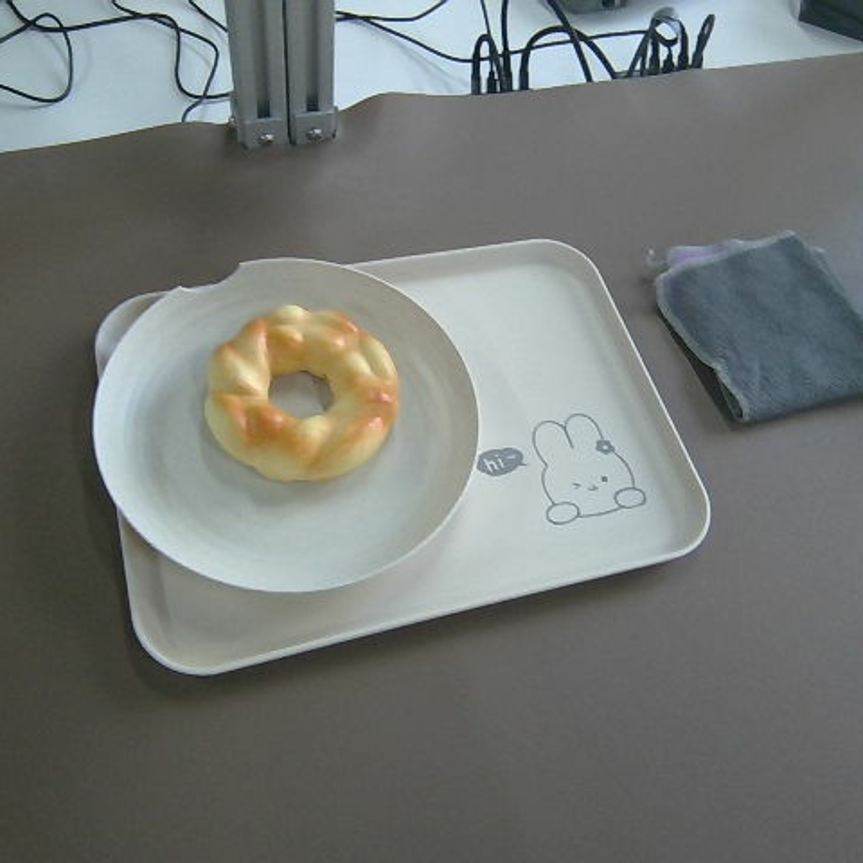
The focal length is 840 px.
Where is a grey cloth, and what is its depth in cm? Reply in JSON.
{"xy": [759, 310], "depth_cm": 53.8}
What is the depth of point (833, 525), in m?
0.474
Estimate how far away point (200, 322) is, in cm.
47.2
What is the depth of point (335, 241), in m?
0.532
